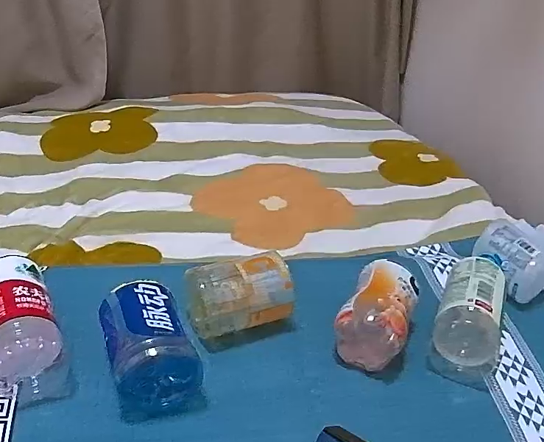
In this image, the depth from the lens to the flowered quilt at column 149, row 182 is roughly 3 ft.
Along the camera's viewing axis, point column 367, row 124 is 5 ft out.
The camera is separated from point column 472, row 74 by 4 ft.
